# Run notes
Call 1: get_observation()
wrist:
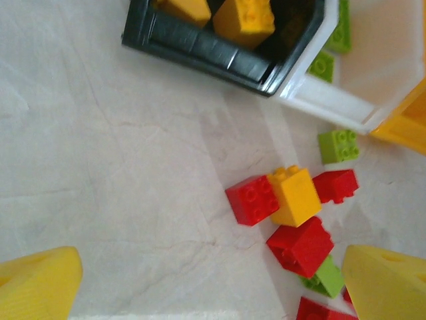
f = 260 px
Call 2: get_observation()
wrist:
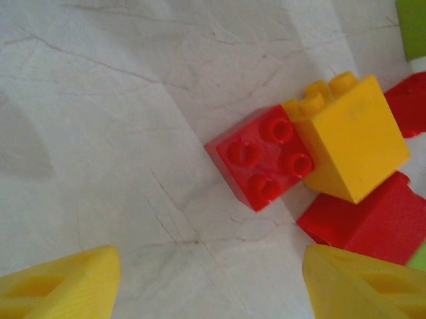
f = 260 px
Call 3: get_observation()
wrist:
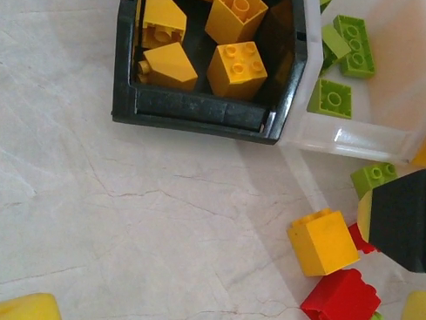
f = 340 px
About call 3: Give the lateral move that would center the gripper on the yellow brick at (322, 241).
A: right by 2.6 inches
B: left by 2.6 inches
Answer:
A
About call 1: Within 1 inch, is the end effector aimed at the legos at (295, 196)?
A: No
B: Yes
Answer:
A
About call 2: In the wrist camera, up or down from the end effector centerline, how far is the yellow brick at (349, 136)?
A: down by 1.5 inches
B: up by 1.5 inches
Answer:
B
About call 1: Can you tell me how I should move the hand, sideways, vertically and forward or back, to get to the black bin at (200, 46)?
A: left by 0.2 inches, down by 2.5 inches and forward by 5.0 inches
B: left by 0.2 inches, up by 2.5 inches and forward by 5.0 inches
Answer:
B
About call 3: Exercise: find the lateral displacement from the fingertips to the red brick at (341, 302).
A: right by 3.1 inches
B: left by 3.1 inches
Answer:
A
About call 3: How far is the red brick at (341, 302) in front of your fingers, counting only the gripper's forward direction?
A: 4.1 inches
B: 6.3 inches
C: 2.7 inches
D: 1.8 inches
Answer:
A
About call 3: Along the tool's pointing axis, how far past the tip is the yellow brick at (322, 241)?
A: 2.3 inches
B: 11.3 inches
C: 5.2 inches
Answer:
C
